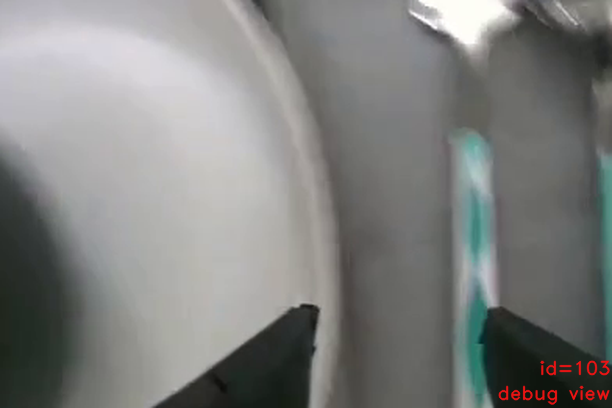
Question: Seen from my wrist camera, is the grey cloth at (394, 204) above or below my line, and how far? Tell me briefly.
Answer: Moving 16 millimetres up aligns it.

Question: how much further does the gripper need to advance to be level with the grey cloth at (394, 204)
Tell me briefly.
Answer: Looks like 44 millimetres.

